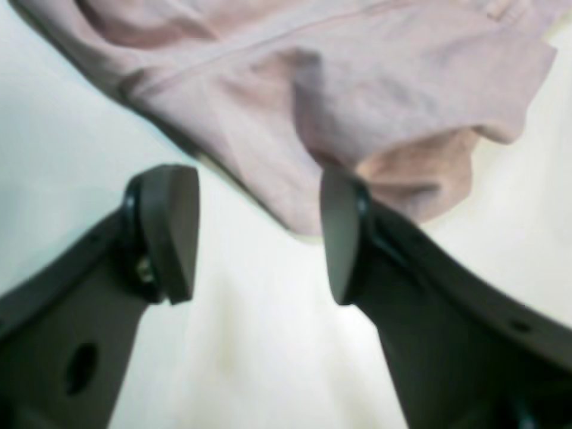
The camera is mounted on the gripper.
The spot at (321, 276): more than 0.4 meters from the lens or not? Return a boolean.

False

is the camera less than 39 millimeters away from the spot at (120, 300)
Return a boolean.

False

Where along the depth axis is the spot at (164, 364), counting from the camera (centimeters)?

I'd say 16.3 centimeters.

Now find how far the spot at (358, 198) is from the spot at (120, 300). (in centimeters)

It comes to 6.5 centimeters.

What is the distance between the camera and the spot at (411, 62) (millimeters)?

Looks like 183 millimeters.

